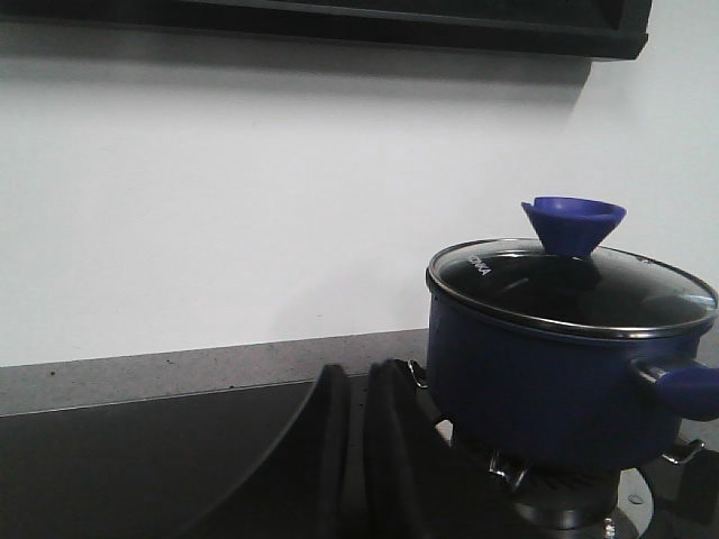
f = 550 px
sensor-to-spot at pixel (638, 308) distance (centimetres)	29.1
the spot at pixel (666, 98) z distance from camera (centimetres)	64.3
viewer distance to the spot at pixel (8, 195) (centimetres)	47.9
depth order the spot at pixel (688, 332) vs the spot at pixel (63, 393) - farther	spot at pixel (63, 393)
the spot at pixel (8, 195)–the spot at pixel (688, 332) distance (centimetres)	51.4
